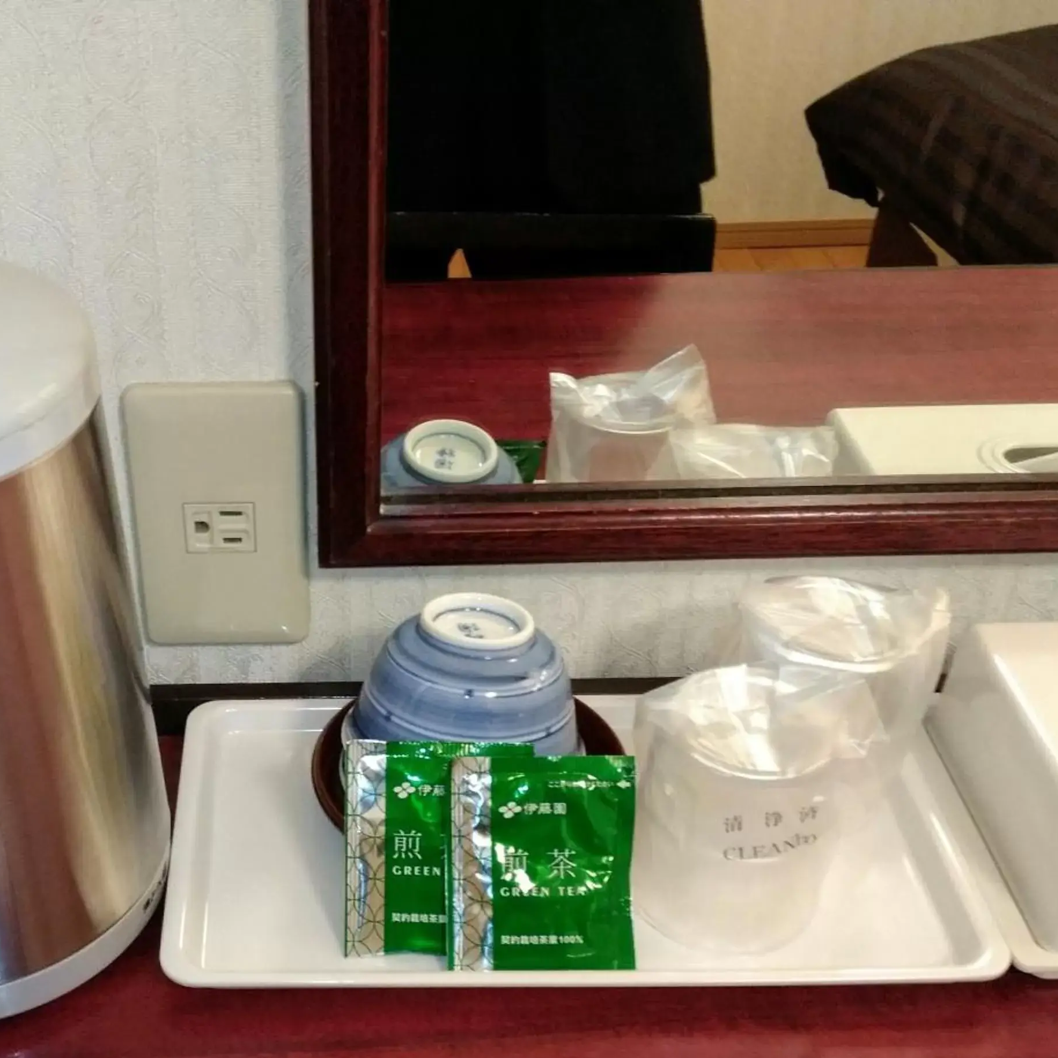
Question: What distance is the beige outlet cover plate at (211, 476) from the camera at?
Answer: about 0.870 m

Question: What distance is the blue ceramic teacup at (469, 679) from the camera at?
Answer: about 0.809 m

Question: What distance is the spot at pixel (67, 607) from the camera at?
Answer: about 0.723 m

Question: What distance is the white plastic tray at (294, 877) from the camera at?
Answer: about 0.875 m

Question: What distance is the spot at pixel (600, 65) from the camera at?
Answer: about 0.786 m

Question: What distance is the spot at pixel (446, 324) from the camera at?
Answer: about 0.859 m

